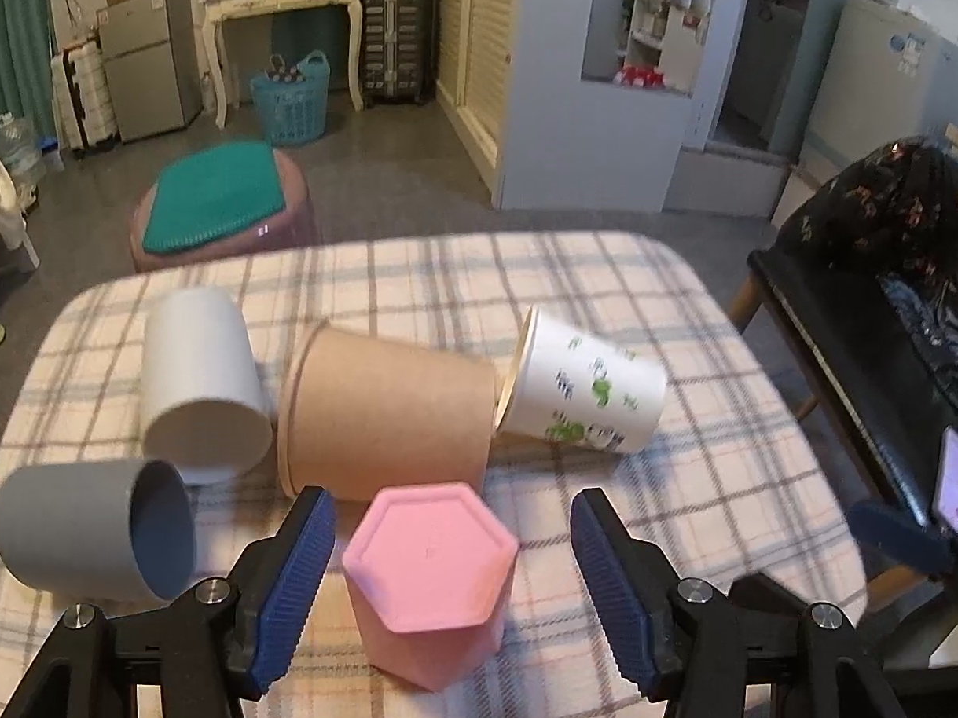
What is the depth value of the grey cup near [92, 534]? 15.5 cm.
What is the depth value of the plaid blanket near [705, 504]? 24.8 cm.
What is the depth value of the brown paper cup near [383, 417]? 19.3 cm.
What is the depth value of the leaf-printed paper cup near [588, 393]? 23.4 cm.
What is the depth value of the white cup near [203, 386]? 20.8 cm.
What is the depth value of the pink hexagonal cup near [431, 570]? 13.2 cm.
